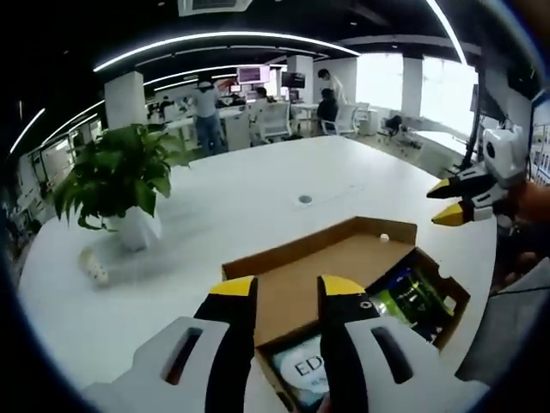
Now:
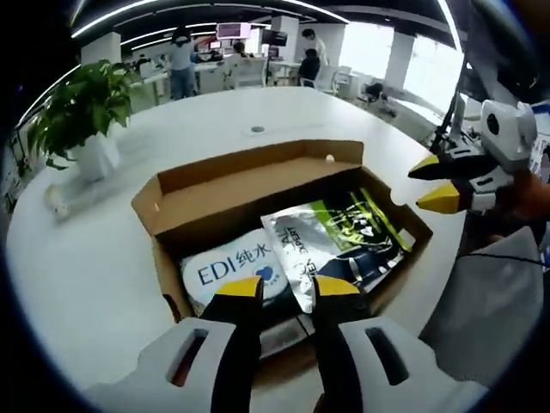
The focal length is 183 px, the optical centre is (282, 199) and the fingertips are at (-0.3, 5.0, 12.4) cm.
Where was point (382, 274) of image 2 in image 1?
[433, 339]
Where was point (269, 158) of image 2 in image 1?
[328, 240]
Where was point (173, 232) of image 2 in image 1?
[271, 342]
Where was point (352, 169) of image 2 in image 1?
[409, 252]
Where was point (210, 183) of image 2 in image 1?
[279, 273]
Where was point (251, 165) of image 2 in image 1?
[312, 250]
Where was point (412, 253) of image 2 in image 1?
[453, 316]
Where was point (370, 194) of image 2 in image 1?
[423, 273]
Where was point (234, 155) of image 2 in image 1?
[298, 243]
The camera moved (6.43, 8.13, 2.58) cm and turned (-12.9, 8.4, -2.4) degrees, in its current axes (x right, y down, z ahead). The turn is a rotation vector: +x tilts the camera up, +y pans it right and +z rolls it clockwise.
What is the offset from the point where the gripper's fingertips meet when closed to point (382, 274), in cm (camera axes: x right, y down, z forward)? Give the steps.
In image 1: (433, 339)
Lens distortion: too large to triangulate
Depth ≈ 16.2 cm
Right of the camera ≈ 10.7 cm
Down from the camera ≈ 8.1 cm
From the fingertips = (right, down, depth) − fingertips = (10.7, 8.1, 16.2) − (-0.3, 5.0, 12.4) = (11.0, 3.1, 3.8) cm
If I closed now, would that point be between the fingertips? no
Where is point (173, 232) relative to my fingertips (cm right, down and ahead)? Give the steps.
In image 1: (271, 342)
Lens distortion: too large to triangulate
Depth ≈ 15.2 cm
Right of the camera ≈ -10.6 cm
Down from the camera ≈ 3.2 cm
From the fingertips = (right, down, depth) − fingertips = (-10.6, 3.2, 15.2) − (-0.3, 5.0, 12.4) = (-10.3, -1.8, 2.8) cm
If I closed now, would that point be between the fingertips? no
